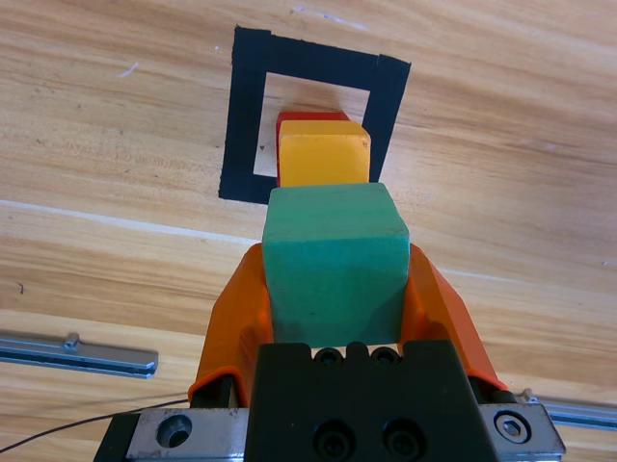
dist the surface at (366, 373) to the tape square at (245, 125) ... 19.1 cm.
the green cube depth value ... 10.9 cm.
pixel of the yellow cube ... (323, 160)
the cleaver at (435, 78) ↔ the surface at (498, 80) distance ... No cleaver in view.
